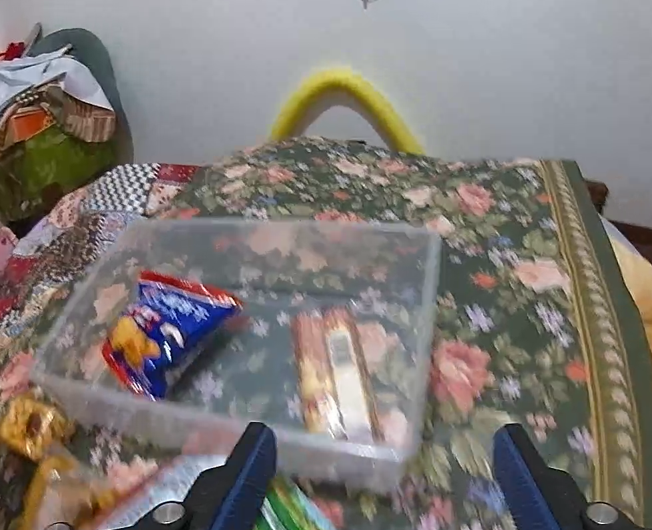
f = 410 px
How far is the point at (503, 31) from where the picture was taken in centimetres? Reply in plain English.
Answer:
In camera coordinates, the point at (503, 31) has a depth of 105.0 cm.
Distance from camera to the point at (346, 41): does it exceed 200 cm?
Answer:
no
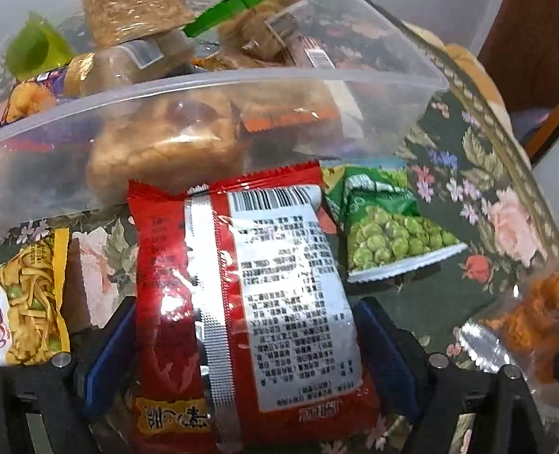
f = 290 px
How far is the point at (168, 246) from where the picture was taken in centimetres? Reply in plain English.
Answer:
In camera coordinates, the point at (168, 246) has a depth of 9.2 cm.
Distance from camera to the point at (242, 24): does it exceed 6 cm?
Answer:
yes
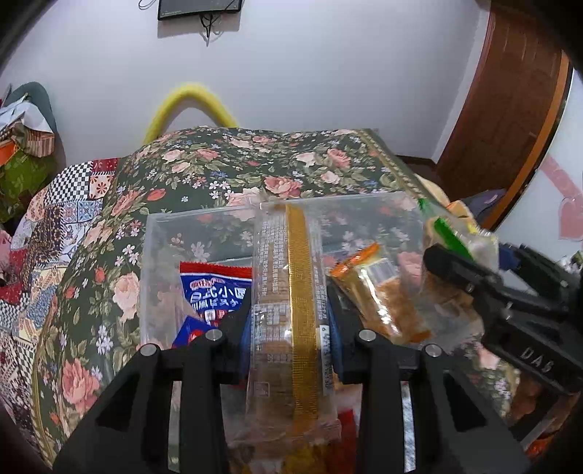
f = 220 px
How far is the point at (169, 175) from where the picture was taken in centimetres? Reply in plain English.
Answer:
In camera coordinates, the point at (169, 175) has a depth of 29.7 cm.
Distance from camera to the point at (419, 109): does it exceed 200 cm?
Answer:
no
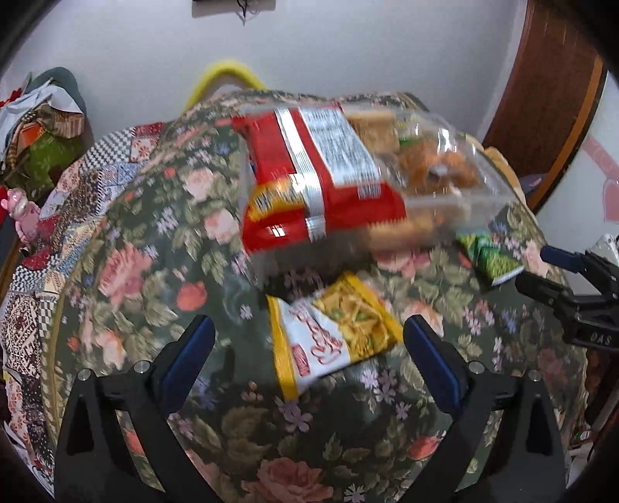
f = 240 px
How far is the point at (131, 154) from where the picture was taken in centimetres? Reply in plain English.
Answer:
In camera coordinates, the point at (131, 154) has a depth of 54.2 cm.
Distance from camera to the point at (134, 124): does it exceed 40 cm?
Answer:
yes
